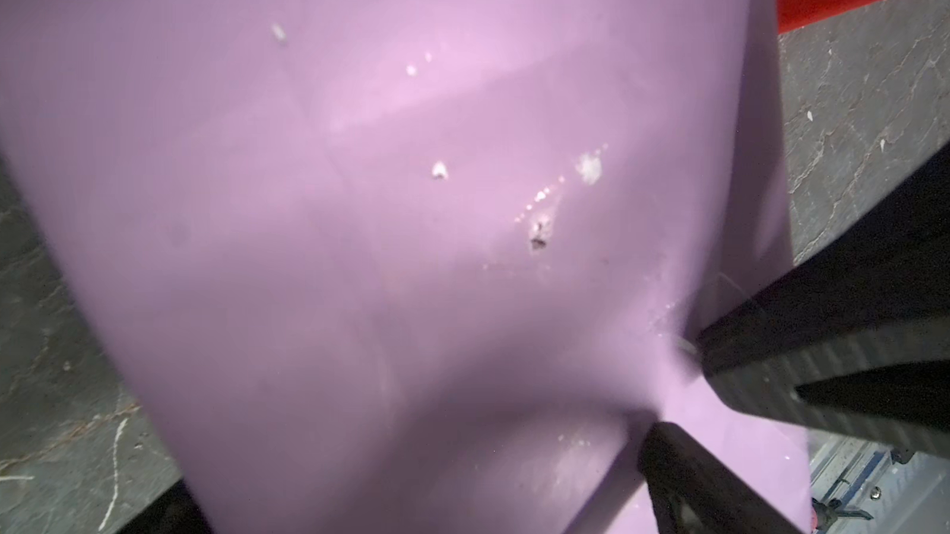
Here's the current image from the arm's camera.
**What left-right and up-down translation of the end effector aligns it with the lilac-purple paper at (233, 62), leaving depth alone?**
left: 2.3 cm, up: 8.3 cm

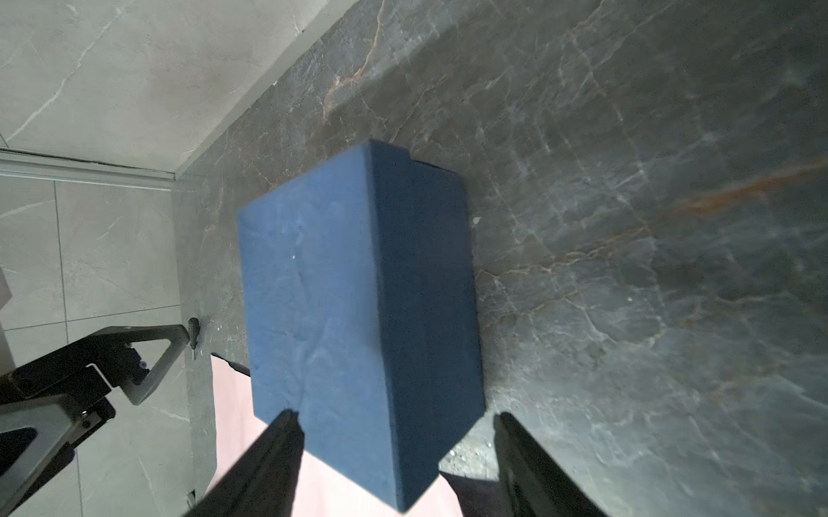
**What left-right and up-down translation of the end effector aligns it with the paper at (329, 496), leaving depth alone?**
left: 6.2 cm, down: 22.4 cm

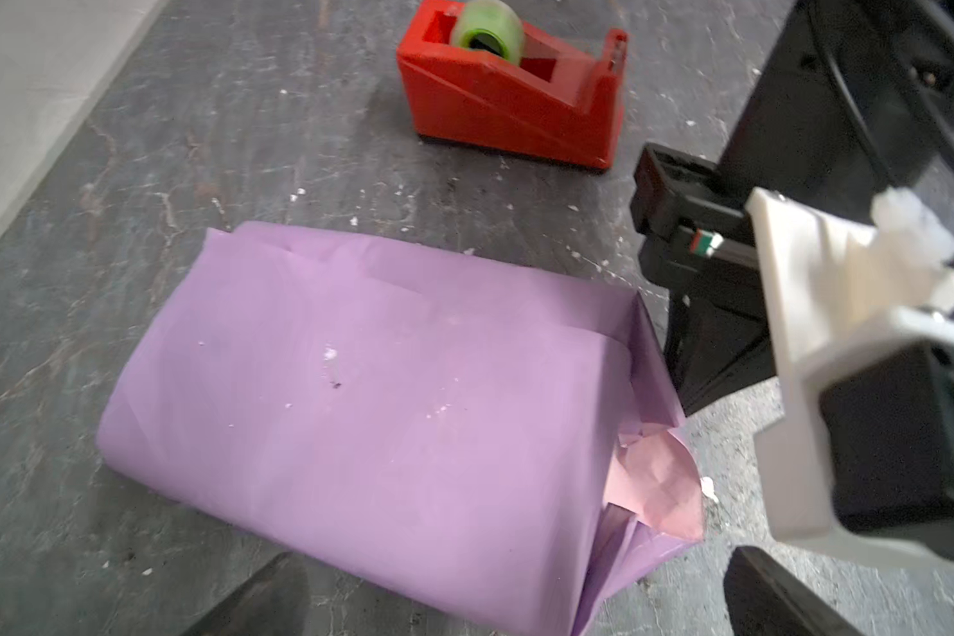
**What left-right and up-down translation of the end effector aligns it with the green tape roll, leaving depth alone?**
left: 1.3 cm, up: 12.9 cm

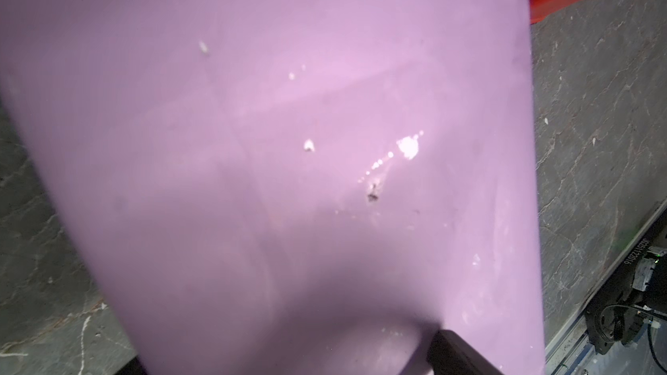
**What left-right and up-down translation of the end effector aligns it with the lilac-purple paper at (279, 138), leaving depth alone?**
left: 0.4 cm, up: 7.5 cm

